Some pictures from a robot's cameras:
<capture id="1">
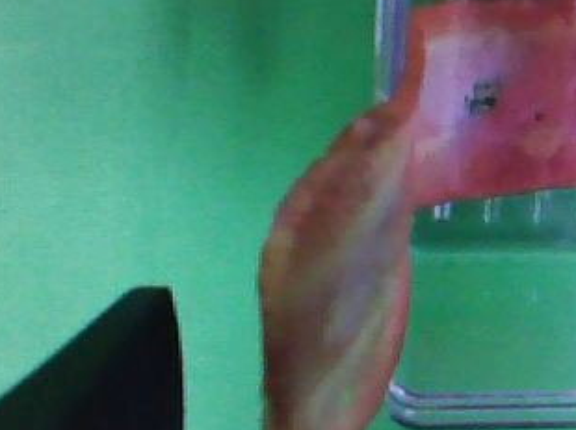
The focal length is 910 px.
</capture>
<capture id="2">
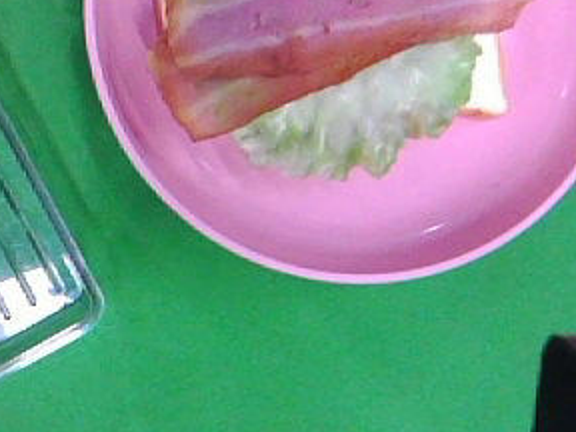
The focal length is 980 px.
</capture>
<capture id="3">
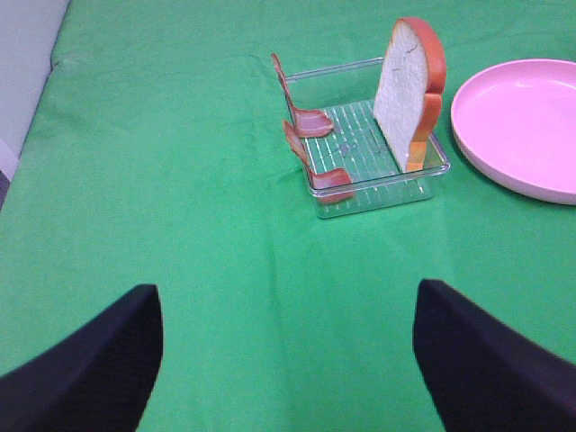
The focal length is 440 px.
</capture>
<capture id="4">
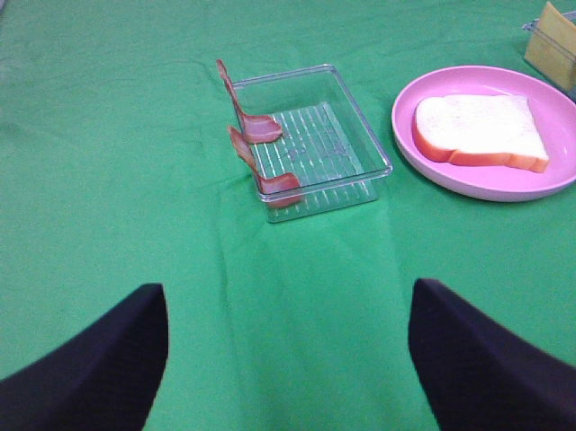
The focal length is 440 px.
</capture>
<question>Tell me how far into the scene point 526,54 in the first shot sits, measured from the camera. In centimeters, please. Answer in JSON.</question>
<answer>{"answer_cm": 17.8}</answer>
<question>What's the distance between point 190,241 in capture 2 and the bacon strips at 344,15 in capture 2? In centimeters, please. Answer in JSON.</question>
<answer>{"answer_cm": 10.9}</answer>
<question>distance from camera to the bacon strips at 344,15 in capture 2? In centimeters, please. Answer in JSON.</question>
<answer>{"answer_cm": 36.9}</answer>
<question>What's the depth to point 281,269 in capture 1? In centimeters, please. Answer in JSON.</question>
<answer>{"answer_cm": 10.2}</answer>
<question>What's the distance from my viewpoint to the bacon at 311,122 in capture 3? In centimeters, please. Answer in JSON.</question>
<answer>{"answer_cm": 53.8}</answer>
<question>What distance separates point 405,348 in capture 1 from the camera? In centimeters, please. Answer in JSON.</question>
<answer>{"answer_cm": 21.6}</answer>
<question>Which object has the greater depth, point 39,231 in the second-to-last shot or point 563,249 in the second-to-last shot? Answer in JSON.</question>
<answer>{"answer": "point 39,231 in the second-to-last shot"}</answer>
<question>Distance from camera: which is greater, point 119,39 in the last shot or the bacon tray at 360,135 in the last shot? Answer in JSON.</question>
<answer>{"answer": "point 119,39 in the last shot"}</answer>
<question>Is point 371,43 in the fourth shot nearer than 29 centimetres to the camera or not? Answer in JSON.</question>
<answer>{"answer": false}</answer>
